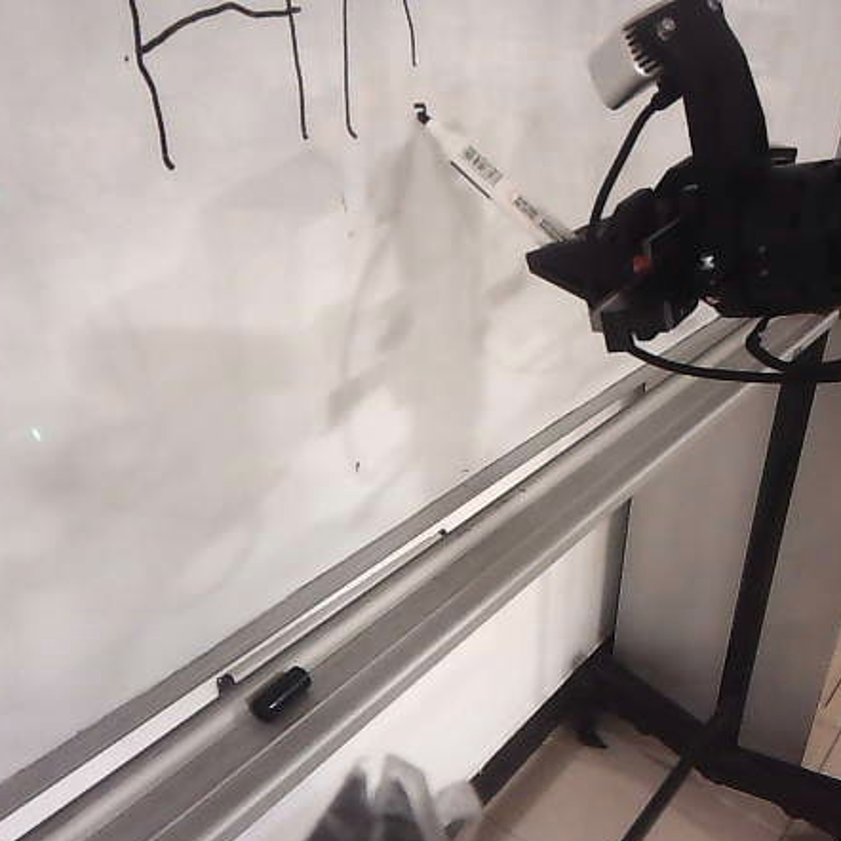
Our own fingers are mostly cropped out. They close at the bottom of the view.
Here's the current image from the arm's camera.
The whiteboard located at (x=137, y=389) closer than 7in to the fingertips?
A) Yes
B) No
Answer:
B
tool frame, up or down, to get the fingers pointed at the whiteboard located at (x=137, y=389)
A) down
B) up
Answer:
A
